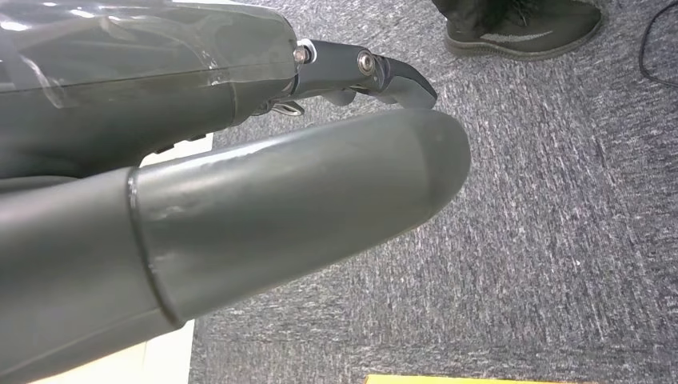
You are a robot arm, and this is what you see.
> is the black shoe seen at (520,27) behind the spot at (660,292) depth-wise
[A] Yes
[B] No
A
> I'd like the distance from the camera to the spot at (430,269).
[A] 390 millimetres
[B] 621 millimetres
B
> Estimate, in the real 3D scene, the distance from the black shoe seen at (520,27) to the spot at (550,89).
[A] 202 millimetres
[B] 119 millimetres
B
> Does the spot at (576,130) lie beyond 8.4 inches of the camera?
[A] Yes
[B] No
A
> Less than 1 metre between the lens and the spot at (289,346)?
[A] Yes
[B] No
A
